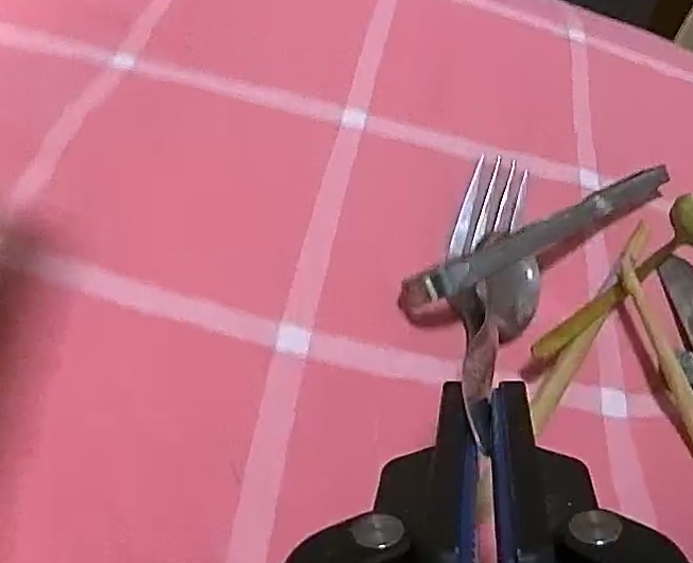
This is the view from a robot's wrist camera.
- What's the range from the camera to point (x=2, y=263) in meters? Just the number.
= 0.186
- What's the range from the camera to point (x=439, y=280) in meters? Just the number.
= 0.206
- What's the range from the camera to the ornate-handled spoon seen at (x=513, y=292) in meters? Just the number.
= 0.204
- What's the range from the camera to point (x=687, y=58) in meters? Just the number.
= 0.340
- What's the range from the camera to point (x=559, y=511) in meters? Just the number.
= 0.086
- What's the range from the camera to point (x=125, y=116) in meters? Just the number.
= 0.236
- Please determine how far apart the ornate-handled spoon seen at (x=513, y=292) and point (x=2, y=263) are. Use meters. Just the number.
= 0.163
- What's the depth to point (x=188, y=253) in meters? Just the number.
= 0.204
